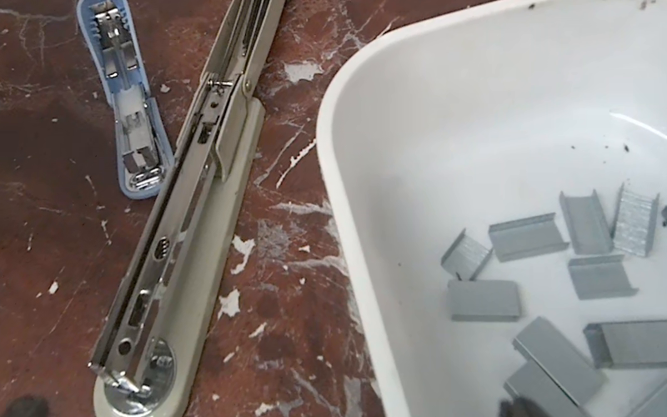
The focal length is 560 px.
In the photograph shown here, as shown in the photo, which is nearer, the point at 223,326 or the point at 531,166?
the point at 223,326

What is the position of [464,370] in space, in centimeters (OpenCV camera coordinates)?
(4.5, 5.1, 22.0)

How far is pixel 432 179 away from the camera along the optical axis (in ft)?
0.847

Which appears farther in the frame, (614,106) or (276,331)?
(614,106)

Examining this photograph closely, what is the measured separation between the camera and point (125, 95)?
28.2 centimetres

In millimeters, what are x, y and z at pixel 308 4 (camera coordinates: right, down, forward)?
(-16, -116, 328)

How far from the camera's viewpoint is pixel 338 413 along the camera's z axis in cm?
22.0

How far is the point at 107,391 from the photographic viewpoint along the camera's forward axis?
0.216 m

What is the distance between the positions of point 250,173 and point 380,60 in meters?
0.089

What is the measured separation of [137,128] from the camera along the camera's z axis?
0.895ft

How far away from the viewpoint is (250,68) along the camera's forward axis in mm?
271

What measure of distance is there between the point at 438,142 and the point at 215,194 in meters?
0.102

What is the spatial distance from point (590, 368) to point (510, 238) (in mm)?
49

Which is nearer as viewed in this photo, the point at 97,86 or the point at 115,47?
the point at 115,47

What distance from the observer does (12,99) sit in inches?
12.25

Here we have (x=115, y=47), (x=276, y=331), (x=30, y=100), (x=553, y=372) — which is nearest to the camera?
(x=553, y=372)

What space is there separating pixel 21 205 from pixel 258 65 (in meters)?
0.138

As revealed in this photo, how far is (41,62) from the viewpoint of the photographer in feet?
1.063

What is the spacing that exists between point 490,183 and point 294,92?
0.351 feet

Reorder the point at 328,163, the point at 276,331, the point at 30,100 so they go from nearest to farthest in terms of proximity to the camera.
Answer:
1. the point at 328,163
2. the point at 276,331
3. the point at 30,100

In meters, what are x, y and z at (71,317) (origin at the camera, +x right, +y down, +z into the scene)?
(-0.114, 0.043, 0.244)

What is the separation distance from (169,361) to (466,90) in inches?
6.22

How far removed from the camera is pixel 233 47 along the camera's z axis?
284 mm
